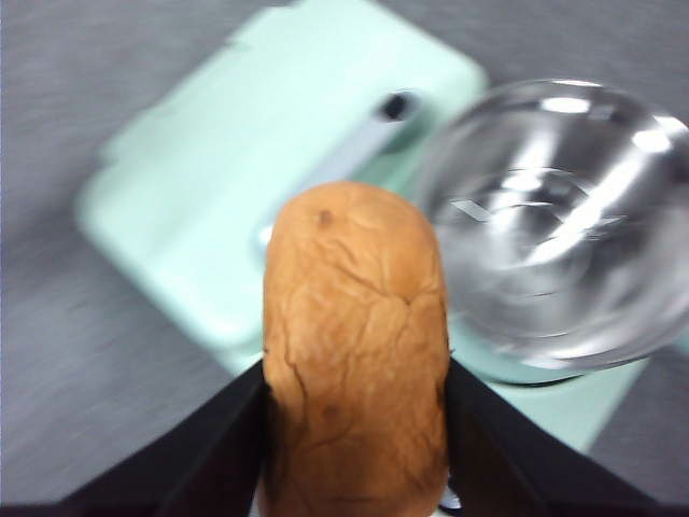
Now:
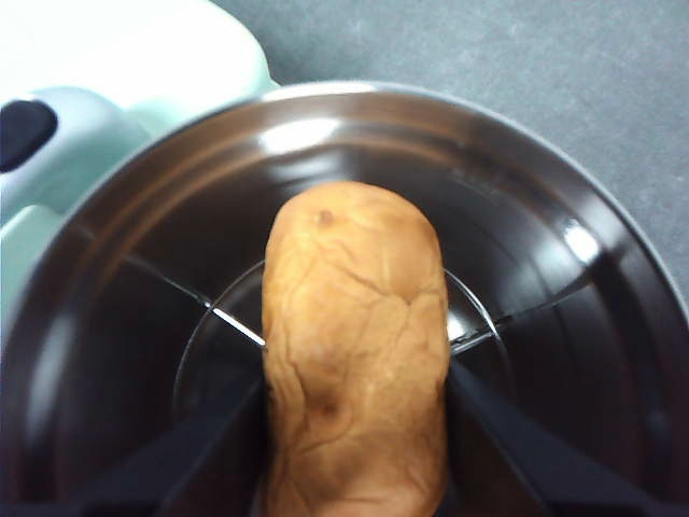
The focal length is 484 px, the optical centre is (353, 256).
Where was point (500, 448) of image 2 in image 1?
on the gripper
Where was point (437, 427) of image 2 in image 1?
on the gripper
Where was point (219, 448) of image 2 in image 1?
on the gripper
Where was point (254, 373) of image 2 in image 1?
on the gripper
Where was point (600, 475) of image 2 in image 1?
on the gripper
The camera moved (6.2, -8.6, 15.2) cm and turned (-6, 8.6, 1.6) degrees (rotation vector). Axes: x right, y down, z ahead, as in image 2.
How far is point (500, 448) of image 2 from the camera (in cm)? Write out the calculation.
Same point in image 1: it moves with the camera, so can't triangulate
Estimated depth ≈ 8.0 cm
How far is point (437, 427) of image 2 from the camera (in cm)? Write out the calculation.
Same point in image 1: it moves with the camera, so can't triangulate
Estimated depth ≈ 9.8 cm
